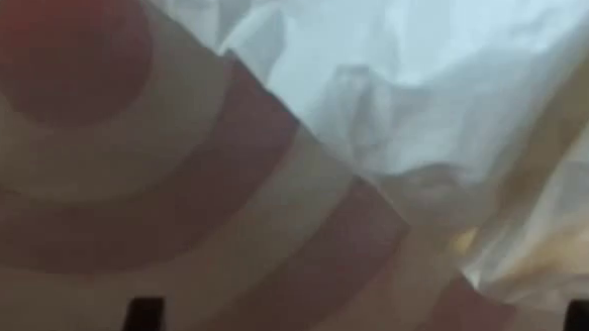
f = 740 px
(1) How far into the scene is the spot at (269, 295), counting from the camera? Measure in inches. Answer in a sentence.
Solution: The spot at (269, 295) is at a depth of 8.7 in.
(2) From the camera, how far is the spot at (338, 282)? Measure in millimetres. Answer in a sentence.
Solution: From the viewpoint of this photo, the spot at (338, 282) is 224 mm away.
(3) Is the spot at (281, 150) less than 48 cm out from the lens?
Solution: yep
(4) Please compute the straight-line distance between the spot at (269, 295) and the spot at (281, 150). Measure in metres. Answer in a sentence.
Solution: Between the spot at (269, 295) and the spot at (281, 150), the distance is 0.044 m.
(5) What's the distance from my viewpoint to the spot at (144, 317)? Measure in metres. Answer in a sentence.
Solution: Seen from the camera, the spot at (144, 317) lies at a depth of 0.137 m.
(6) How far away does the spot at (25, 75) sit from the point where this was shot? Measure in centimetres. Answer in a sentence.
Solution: From the lens, the spot at (25, 75) is about 20.1 cm away.
